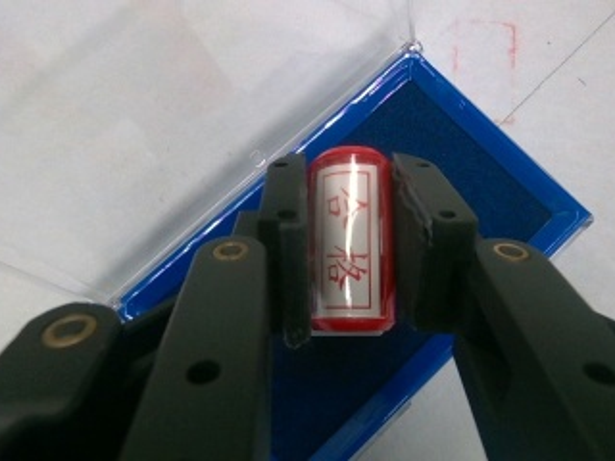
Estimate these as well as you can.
Question: Please report the distance between the lens and pixel [135, 285].
Answer: About 13.1 cm from the camera.

Question: Compute the norm of the vector from pixel [141, 164] to pixel [8, 35].
Answer: Somewhere around 7.9 cm.

Question: Range to pixel [460, 412]?
Answer: Its depth is about 13.7 cm.

Question: Depth reading at pixel [8, 35]?
Answer: It's 16.9 cm away.

Question: How far from the camera would you say pixel [612, 315] is?
Answer: 14.1 cm.

Question: What's the range from the camera to pixel [141, 164]?
Answer: Around 15.7 cm.

Question: What depth does the camera see pixel [158, 106] at?
Answer: Approximately 16.1 cm.

